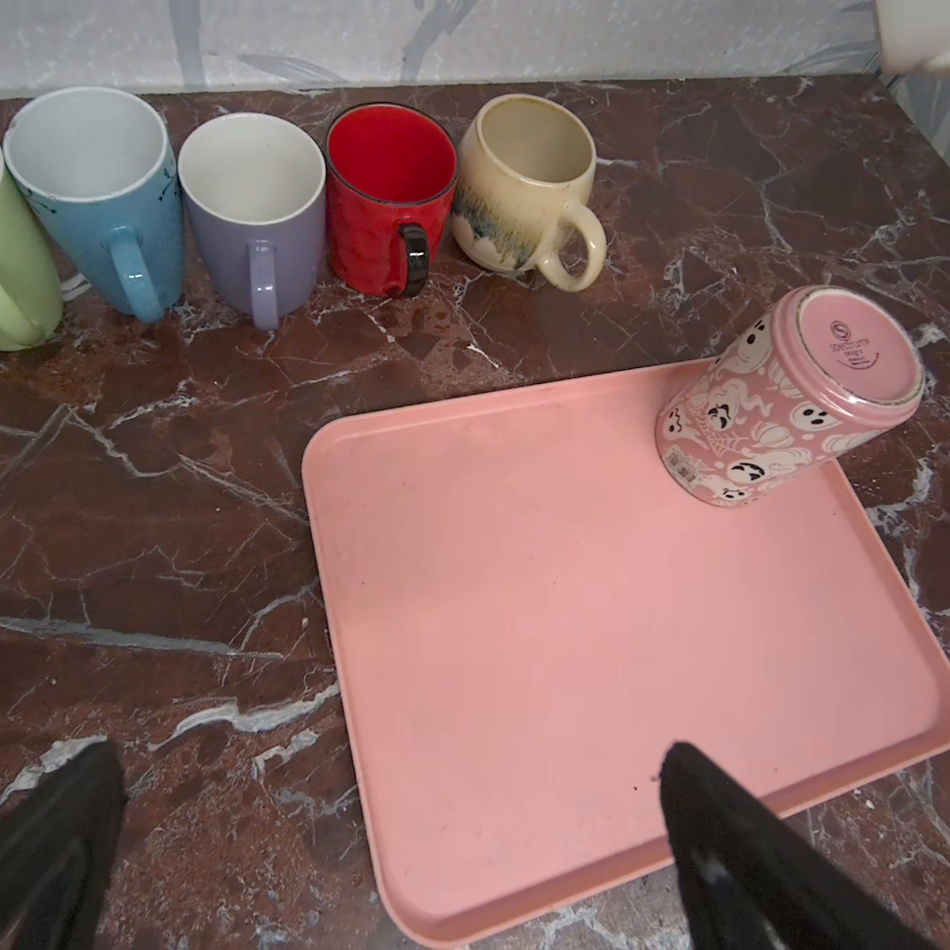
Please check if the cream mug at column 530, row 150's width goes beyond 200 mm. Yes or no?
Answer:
No.
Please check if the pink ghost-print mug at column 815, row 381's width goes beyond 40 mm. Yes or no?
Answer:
Yes.
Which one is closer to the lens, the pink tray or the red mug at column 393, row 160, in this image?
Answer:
pink tray
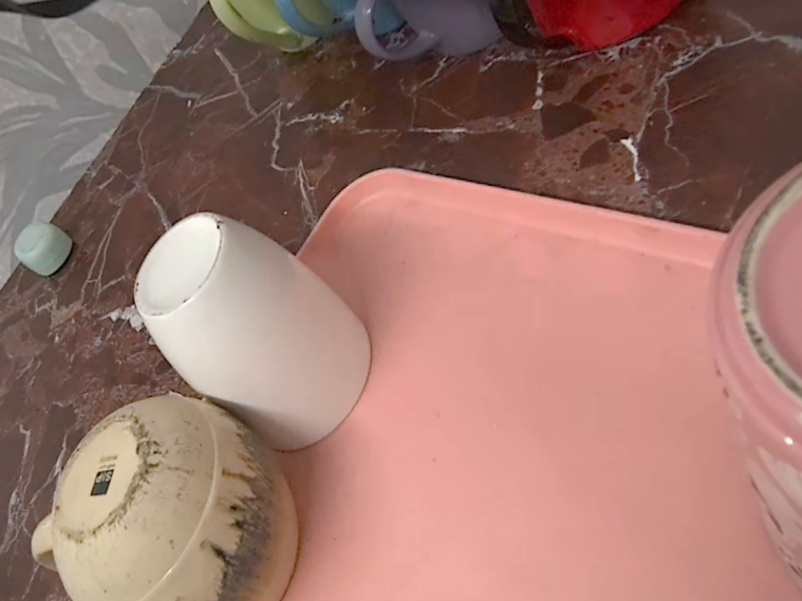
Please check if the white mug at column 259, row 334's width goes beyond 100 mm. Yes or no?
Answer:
No.
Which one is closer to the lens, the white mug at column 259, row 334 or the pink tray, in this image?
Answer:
pink tray
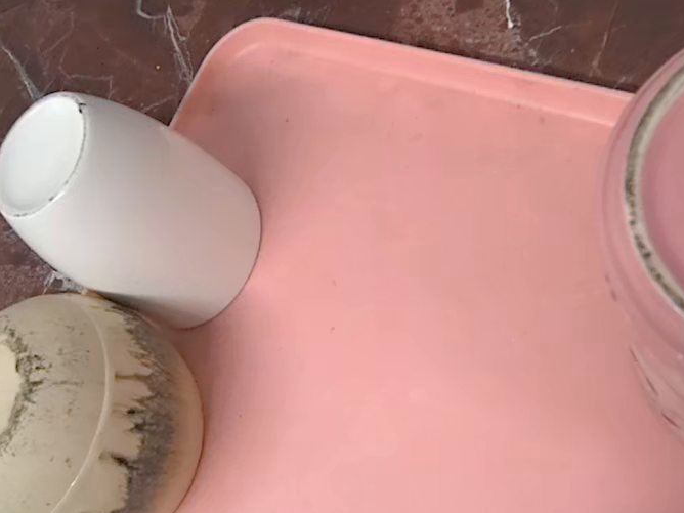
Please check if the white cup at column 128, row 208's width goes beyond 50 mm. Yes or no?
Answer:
Yes.
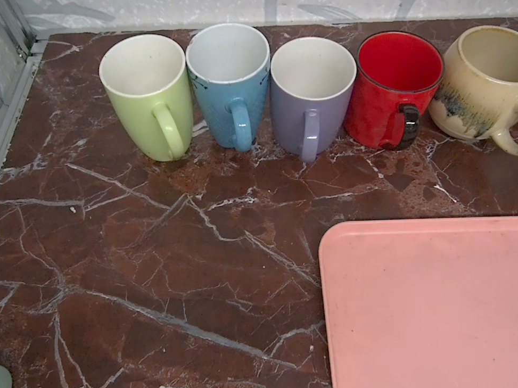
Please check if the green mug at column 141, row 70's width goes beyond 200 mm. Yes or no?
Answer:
No.
